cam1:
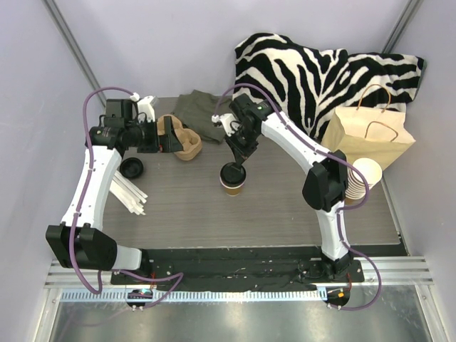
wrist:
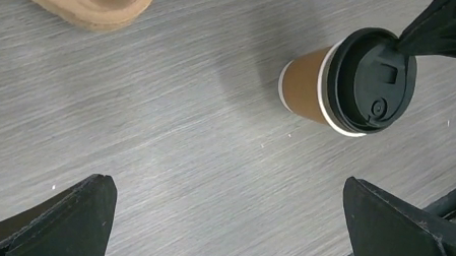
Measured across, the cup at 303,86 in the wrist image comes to eight centimetres.
